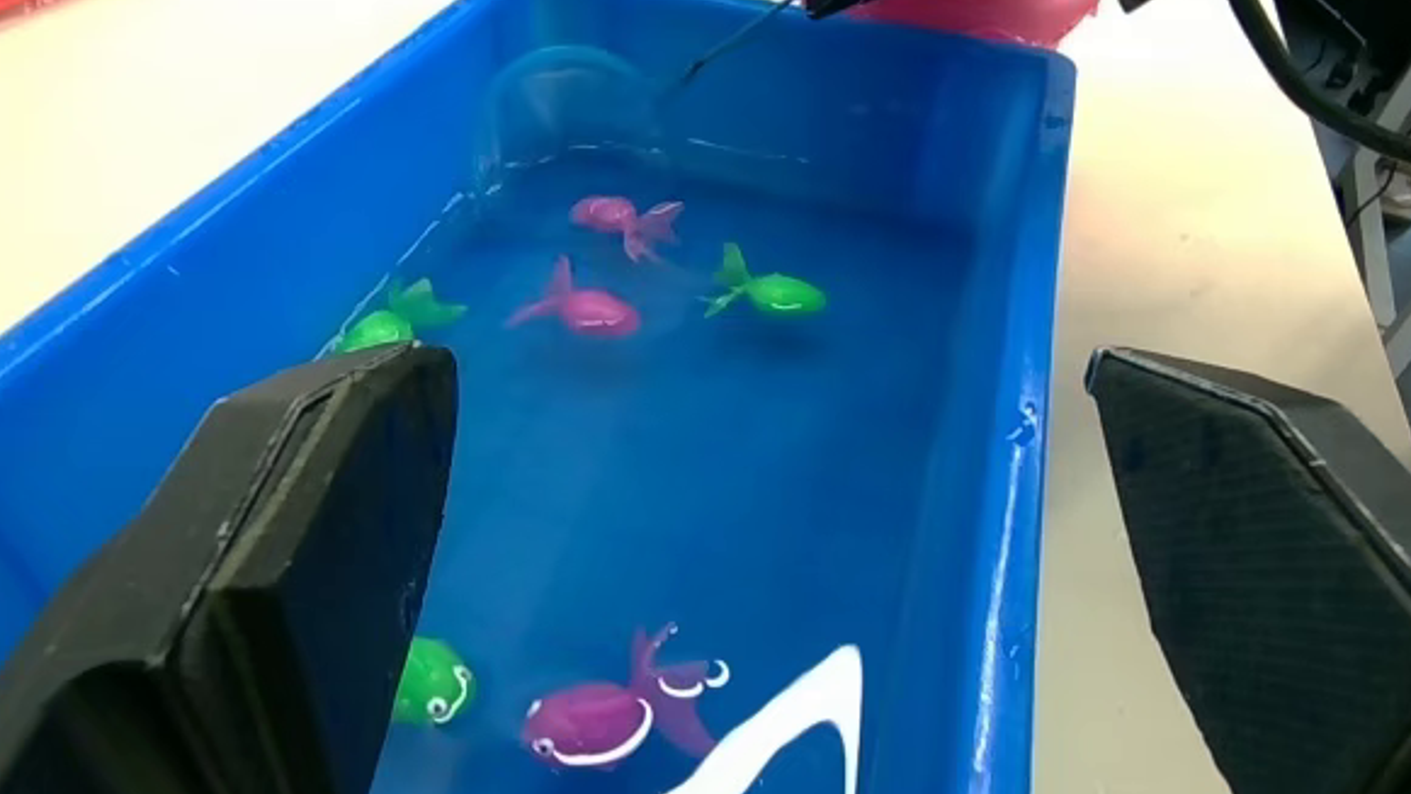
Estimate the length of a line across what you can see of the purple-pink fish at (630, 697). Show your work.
Physical size ~ 4.0 cm
Endpoints: (527, 711), (719, 686)
Apparent size = sqrt((719 - 527)**2 + (711 - 686)**2) = 194 px
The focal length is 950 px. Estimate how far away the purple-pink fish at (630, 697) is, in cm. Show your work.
Depth = focal length * physical size / apparent size = 950 * 4.0 / 194 = 19.6 cm
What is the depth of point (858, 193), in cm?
32.6
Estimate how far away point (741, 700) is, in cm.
20.0
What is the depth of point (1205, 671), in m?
0.08
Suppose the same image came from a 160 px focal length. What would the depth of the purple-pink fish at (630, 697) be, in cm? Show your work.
Depth = focal length * physical size / apparent size = 160 * 4.0 / 194 = 3.3 cm
